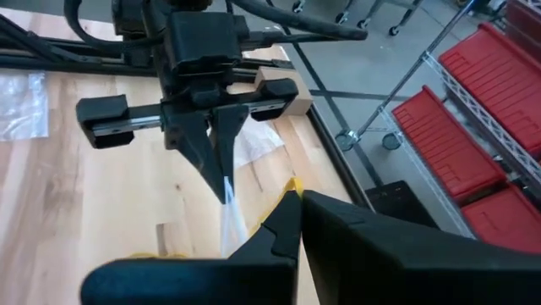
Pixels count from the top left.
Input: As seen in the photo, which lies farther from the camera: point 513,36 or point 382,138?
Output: point 382,138
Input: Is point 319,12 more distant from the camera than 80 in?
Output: yes
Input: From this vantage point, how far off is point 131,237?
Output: 14.5 in
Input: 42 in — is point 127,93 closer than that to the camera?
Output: yes
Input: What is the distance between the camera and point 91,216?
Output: 14.5 in
